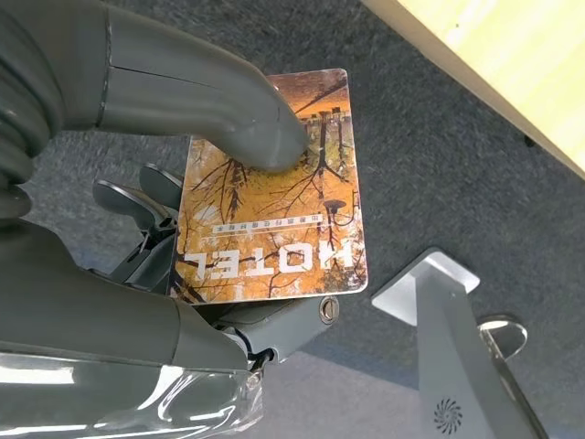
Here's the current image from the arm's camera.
What's the length of the vector from the spot at pixel 381,271 to the spot at pixel 388,293? Answer in inches. Tell me briefly.
=> Roughly 3.2 in.
Which of the spot at pixel 527,72 and the spot at pixel 79,181 is the camera farther from? Answer in a sentence.
=> The spot at pixel 79,181 is the more distant one.
Which is the more distant of the spot at pixel 388,293 and the spot at pixel 195,19? Tell me briefly.
=> the spot at pixel 388,293
Where along the depth axis is the spot at pixel 402,415, counting from the camera? Answer in inches. Answer in a sentence.
=> The depth is 72.1 in.
Which is nearer to the camera, would you say: the spot at pixel 381,271 or the spot at pixel 430,414? Tell me briefly.
=> The spot at pixel 430,414, I think.
